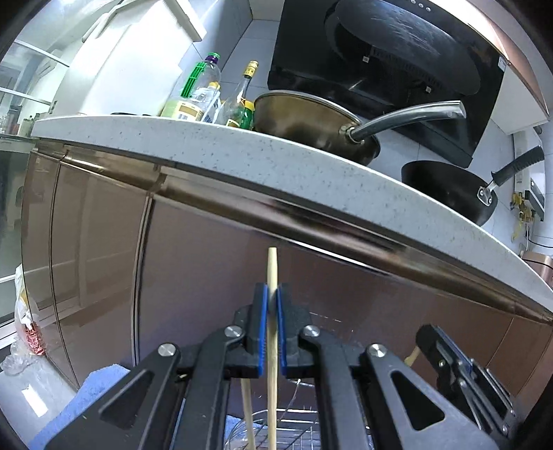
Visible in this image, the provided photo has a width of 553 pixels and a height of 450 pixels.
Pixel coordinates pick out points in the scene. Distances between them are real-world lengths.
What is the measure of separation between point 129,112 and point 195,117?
0.150 meters

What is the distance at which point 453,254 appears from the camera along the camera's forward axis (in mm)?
160

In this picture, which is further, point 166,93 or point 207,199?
point 166,93

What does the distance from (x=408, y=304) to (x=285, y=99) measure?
391mm

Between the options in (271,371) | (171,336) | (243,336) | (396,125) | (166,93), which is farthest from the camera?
(166,93)

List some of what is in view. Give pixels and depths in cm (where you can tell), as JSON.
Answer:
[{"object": "wire rack", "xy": [296, 428]}, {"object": "chopstick", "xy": [272, 277], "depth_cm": 12.7}]

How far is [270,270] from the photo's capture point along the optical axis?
5.08 inches

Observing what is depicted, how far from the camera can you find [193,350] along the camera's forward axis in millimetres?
69

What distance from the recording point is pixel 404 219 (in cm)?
16.4

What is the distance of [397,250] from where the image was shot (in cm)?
17.4

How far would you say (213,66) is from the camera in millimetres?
414

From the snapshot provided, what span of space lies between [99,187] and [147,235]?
0.353 feet

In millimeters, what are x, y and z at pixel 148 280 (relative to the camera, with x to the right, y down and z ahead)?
(-140, 60, 201)

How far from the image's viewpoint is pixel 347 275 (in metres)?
0.180

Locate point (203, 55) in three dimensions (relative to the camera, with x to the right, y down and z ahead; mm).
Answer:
(-258, -611, 562)

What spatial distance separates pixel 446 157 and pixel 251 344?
97.5cm

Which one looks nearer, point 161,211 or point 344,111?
point 161,211

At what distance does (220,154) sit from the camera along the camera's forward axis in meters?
0.177
